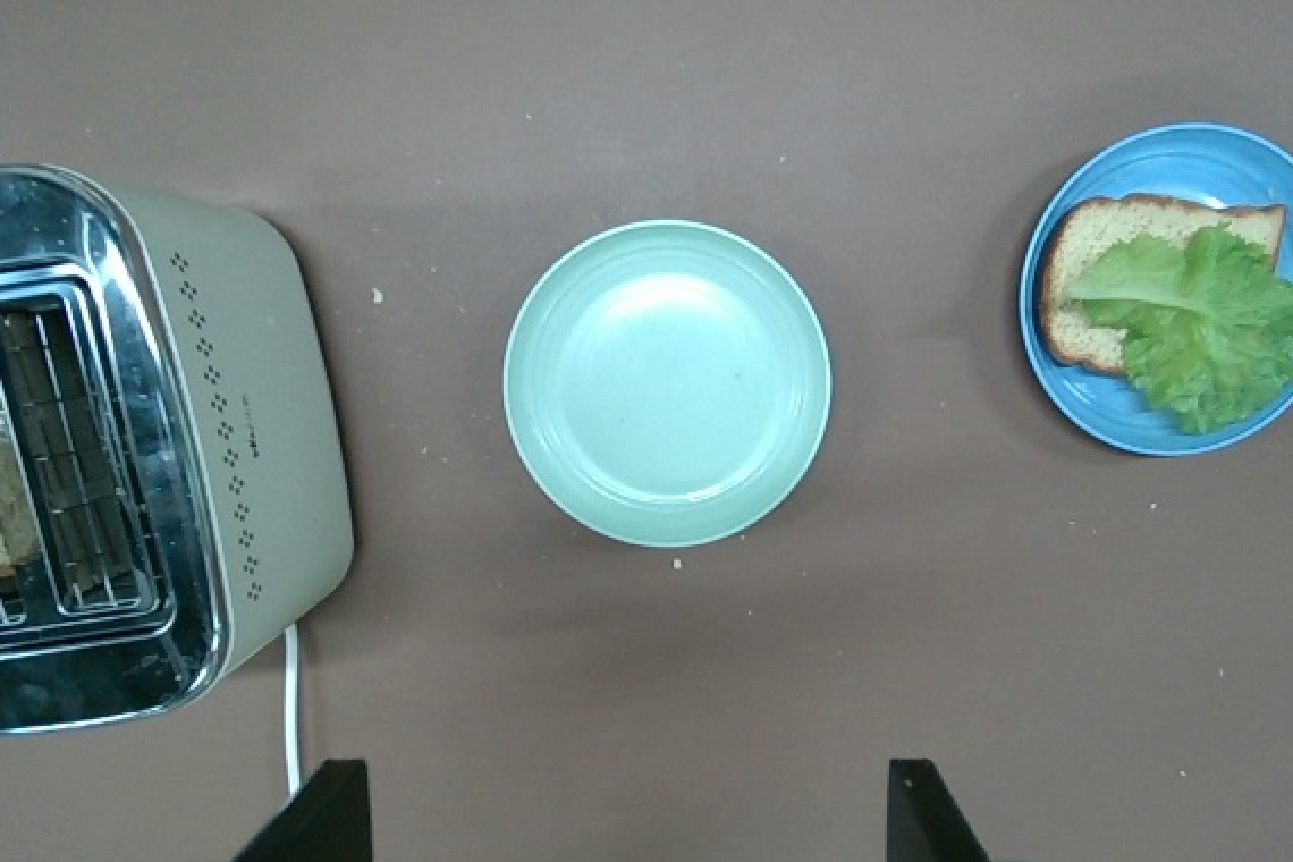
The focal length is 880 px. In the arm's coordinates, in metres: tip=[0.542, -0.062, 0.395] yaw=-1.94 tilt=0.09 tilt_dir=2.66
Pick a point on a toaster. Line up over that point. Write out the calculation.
Toaster: pixel (144, 379)
Going straight down, the gripper lands at: (677, 431)
Offset right in the picture ≈ -0.223 m
Offset up in the picture ≈ 0.056 m
Picture right, in the arm's axes = (cos(yaw), sin(yaw)) = (cos(-1.94), sin(-1.94)) = (-0.361, -0.933)
Picture up, in the arm's axes = (-sin(yaw), cos(yaw)) = (0.933, -0.361)
Move = offset right × picture right + offset up × picture up = -0.223 × (-0.361, -0.933) + 0.056 × (0.933, -0.361) = (0.133, 0.188) m
Goal = tip + move = (0.542, -0.062) + (0.133, 0.188) = (0.675, 0.126) m
Length of the move = √(0.133² + 0.188²) = 0.230 m
Lined up already (within 0.02 m)? 0.230 ≥ 0.02, so no
